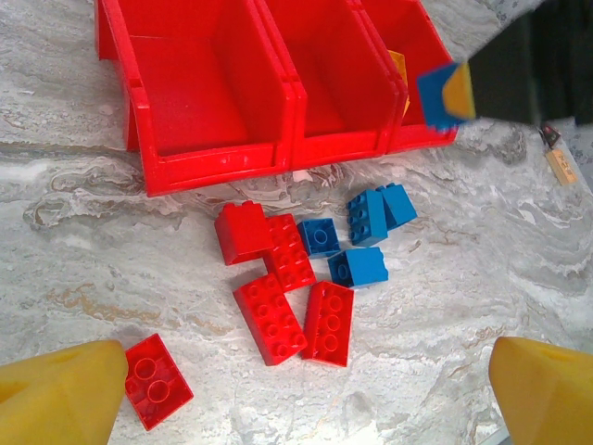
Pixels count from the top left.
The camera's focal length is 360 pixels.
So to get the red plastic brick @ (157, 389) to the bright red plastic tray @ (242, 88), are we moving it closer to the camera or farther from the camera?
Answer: farther
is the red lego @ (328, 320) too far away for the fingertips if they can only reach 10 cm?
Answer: yes
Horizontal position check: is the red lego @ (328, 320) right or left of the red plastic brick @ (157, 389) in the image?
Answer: right
